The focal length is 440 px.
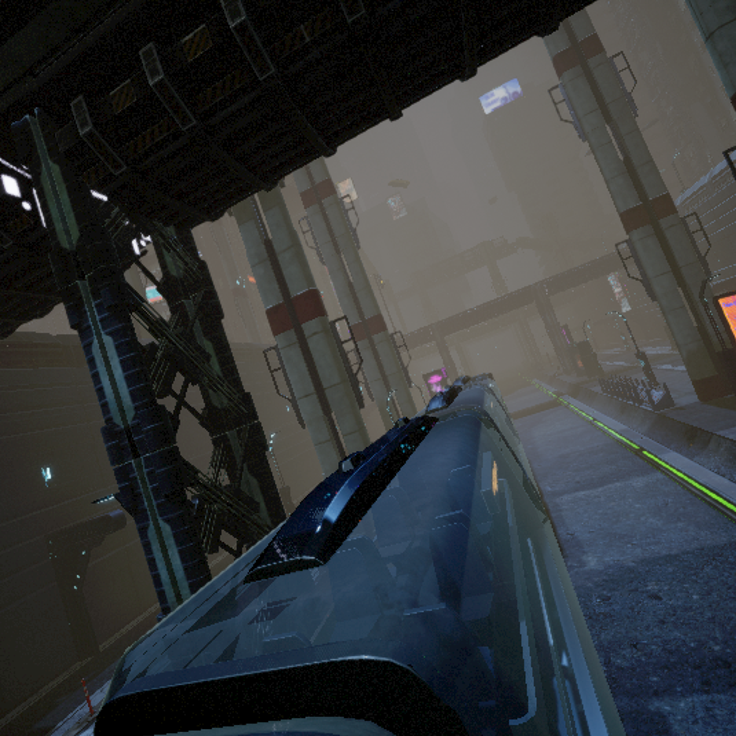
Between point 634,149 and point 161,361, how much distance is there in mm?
24937

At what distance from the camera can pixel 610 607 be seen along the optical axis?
11300mm

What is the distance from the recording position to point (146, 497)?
6533mm

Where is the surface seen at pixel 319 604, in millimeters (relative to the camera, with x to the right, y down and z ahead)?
(-1553, 7382, 13765)

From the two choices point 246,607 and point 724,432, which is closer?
point 246,607

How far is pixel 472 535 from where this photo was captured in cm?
500

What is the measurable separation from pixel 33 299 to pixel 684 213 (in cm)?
5386

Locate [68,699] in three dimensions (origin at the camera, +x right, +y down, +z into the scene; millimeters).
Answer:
(-9491, 10450, 13421)

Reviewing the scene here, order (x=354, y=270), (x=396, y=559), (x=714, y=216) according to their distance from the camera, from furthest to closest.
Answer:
(x=714, y=216) → (x=354, y=270) → (x=396, y=559)

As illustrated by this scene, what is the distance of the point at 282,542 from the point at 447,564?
226 cm

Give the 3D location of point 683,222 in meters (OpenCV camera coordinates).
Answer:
(15.34, -7.17, 22.53)

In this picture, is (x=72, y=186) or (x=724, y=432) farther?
(x=724, y=432)

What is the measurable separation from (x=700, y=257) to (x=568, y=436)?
502 inches

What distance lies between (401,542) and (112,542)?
1819cm

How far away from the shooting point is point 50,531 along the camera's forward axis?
55.6ft

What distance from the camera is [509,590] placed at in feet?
22.8

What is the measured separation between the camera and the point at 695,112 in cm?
5890

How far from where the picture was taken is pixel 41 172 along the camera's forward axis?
6877 mm

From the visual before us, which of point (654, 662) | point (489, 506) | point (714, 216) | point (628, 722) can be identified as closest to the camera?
point (489, 506)

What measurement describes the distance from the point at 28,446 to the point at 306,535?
64.6 ft

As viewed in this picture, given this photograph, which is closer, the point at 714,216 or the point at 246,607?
the point at 246,607

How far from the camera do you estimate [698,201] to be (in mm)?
42192

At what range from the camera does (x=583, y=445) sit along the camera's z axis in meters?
26.7
